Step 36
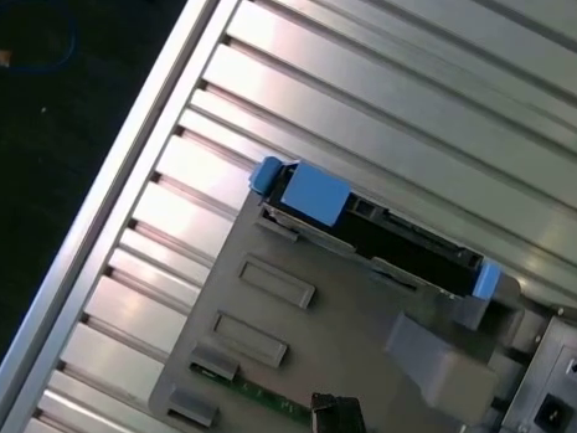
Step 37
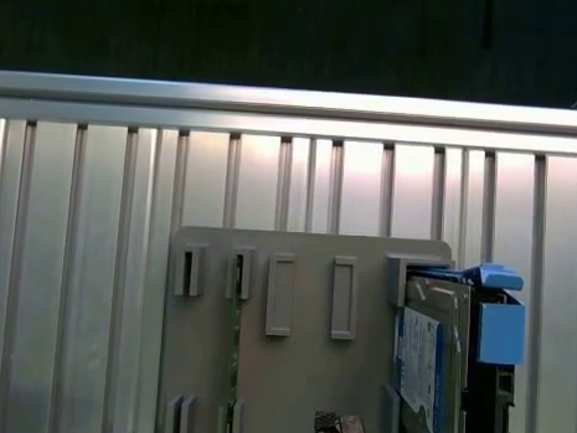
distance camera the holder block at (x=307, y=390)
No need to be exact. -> Looks like 357 mm.
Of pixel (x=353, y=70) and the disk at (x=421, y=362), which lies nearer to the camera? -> The disk at (x=421, y=362) is closest.
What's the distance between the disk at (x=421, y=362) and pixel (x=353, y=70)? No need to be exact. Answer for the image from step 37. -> My estimate is 1037 mm.
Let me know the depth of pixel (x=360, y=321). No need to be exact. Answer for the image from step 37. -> Its depth is about 359 mm.
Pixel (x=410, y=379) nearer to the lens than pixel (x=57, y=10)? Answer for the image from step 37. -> Yes.
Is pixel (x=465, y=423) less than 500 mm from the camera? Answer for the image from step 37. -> Yes.
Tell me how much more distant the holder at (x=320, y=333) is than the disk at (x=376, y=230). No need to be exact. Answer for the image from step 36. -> The holder at (x=320, y=333) is 144 mm farther back.
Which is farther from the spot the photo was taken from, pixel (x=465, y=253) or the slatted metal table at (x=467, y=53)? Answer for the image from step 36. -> It would be the slatted metal table at (x=467, y=53).
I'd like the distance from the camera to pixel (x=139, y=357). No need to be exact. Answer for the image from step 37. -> 370 mm from the camera.
